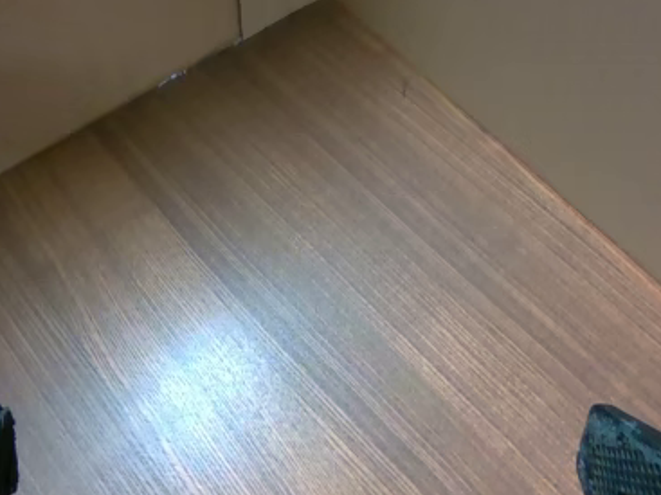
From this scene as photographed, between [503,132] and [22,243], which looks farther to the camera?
[503,132]

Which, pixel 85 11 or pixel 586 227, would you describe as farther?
pixel 586 227

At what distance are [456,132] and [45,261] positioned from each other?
37.4 cm

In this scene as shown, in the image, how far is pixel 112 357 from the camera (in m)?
0.429

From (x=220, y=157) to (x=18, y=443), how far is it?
0.273 metres

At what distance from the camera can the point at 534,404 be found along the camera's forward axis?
433 millimetres

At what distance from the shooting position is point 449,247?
487mm

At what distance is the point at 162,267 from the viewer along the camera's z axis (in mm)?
464

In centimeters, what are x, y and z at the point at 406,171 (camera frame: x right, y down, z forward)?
(6.6, -6.7, 52.0)

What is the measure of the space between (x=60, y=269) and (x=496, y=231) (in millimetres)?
358

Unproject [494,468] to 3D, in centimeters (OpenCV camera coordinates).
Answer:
(11.2, 15.2, 41.1)

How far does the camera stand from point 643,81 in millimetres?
386

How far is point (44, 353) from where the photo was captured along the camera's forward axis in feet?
1.398

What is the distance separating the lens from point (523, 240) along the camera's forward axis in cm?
49.4

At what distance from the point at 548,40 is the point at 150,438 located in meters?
0.402

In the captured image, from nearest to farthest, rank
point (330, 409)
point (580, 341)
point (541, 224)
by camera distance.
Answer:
point (330, 409) → point (580, 341) → point (541, 224)

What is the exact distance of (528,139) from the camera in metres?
0.505

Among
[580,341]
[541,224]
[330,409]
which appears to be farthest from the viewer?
[541,224]

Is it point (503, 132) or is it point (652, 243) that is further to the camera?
point (503, 132)

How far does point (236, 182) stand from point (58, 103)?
6.54 inches

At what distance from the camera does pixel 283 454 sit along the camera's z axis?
0.406 meters

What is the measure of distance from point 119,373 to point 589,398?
0.344 meters

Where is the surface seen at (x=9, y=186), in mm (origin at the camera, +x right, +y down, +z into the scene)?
(-278, -53, 490)
